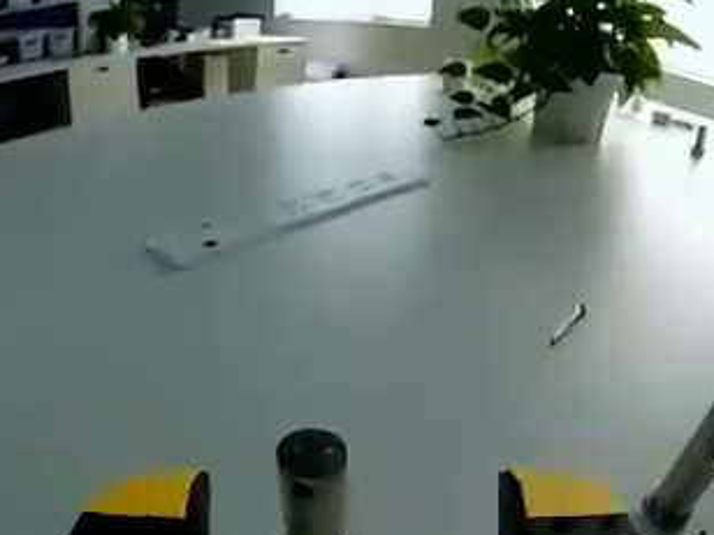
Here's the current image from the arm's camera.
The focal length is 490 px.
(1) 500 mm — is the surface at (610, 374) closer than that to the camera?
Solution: yes
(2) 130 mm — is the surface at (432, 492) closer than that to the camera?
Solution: no
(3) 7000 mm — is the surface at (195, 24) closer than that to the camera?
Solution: yes
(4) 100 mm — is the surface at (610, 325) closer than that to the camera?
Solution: no
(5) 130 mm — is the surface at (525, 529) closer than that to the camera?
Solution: yes
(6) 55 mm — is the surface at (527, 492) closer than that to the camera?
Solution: no
